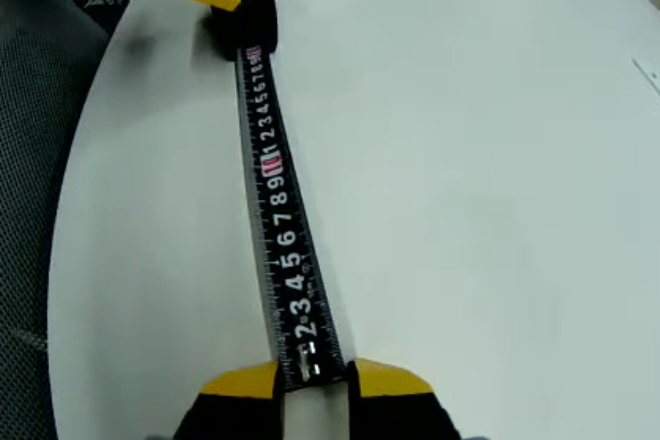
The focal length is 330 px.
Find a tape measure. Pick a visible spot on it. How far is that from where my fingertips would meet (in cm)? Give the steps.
Where the fingertips would meet: pixel (326, 358), depth ≈ 12.5 cm
Tape measure: pixel (298, 311), depth ≈ 12.4 cm
Ahead = object depth - fingertip depth = 12.4 - 12.5 = -0.1 cm
Right of the fingertips ≈ -1.1 cm
Down from the fingertips ≈ -2.1 cm
Distance = √(ahead² + right² + down²) = √((-0.1)² + (-1.1)² + (-2.1)²) = 2.4 cm
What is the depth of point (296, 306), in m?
0.12
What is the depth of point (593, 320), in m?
0.12
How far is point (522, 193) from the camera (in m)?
0.16
